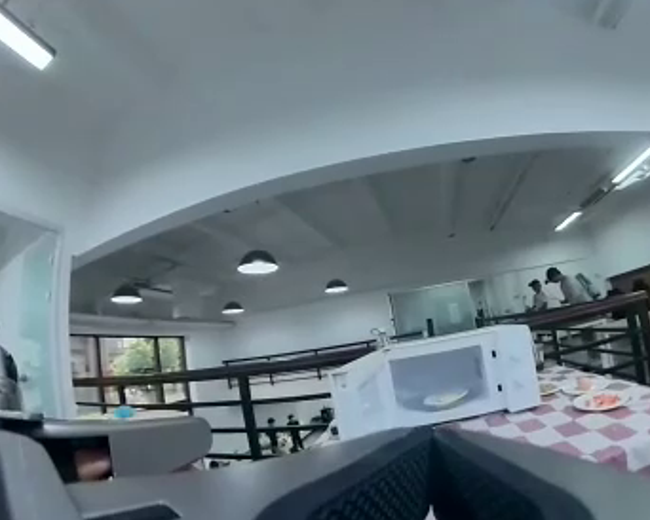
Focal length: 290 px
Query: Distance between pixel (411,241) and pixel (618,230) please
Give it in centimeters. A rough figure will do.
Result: 392 cm
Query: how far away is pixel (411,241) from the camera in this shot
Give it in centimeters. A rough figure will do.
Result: 496 cm
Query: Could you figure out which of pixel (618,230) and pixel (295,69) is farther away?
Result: pixel (618,230)
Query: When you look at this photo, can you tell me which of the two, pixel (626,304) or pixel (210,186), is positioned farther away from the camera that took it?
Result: pixel (210,186)
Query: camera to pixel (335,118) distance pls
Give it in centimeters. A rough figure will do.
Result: 192 cm
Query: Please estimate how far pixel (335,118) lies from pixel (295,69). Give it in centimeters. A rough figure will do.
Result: 64 cm
